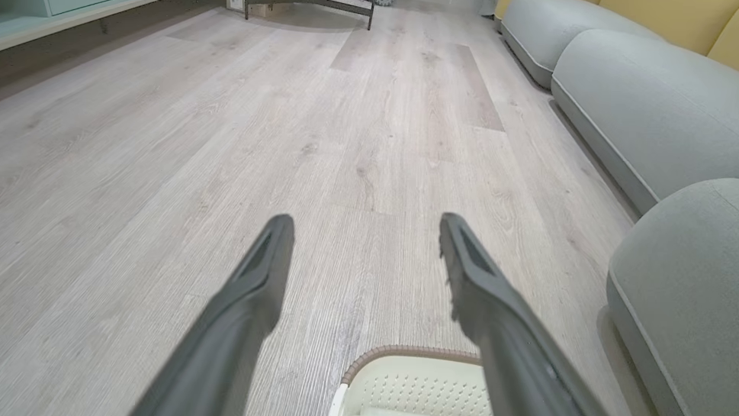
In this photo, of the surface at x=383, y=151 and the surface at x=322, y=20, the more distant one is the surface at x=322, y=20.
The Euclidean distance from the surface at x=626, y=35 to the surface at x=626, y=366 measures 1.33 meters.
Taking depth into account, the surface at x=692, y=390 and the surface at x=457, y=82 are 1.52 meters apart.
